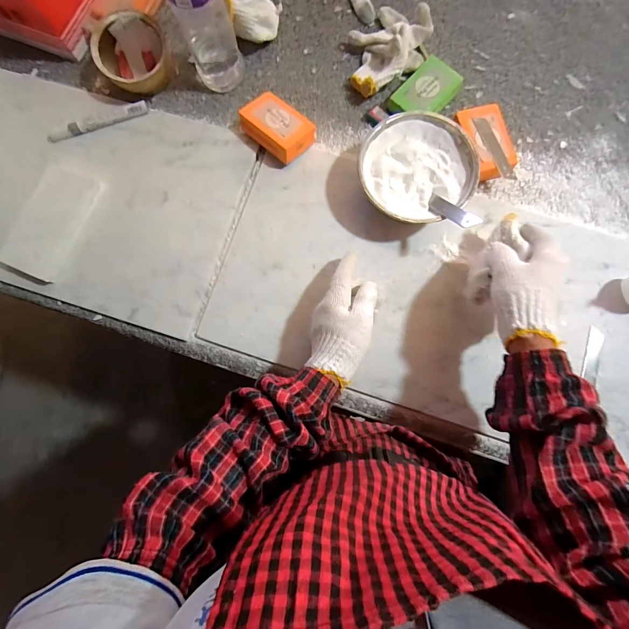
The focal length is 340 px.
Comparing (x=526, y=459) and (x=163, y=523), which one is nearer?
(x=163, y=523)

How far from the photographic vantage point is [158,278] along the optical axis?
17.86 inches

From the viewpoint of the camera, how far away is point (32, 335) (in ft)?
4.444

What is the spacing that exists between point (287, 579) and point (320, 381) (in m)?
0.187

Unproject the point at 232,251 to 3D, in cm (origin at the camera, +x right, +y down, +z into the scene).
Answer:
(-11.3, -8.7, 46.5)

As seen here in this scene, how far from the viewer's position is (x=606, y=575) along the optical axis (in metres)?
0.229

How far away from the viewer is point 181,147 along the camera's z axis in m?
0.490

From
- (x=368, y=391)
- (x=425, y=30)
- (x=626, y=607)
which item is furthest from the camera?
(x=425, y=30)

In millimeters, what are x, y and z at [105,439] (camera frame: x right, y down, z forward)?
(-806, 480, 1307)

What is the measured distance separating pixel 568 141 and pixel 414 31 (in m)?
0.275

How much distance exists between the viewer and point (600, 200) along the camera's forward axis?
1.562 ft

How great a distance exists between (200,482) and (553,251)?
1.307ft

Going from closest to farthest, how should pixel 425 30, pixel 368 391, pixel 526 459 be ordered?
pixel 526 459, pixel 368 391, pixel 425 30

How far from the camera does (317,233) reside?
46.2 cm

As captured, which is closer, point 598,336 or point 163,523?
point 163,523

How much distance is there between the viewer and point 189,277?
0.458 m

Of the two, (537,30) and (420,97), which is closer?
(420,97)

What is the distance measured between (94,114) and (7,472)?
4.653ft

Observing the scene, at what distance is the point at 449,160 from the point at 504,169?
78 mm

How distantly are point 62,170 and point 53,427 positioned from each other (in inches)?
44.98

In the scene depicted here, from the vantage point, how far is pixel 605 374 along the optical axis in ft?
1.405

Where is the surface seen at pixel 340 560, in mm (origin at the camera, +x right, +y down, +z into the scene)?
(14, 133, 183)

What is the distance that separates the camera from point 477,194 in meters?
0.479
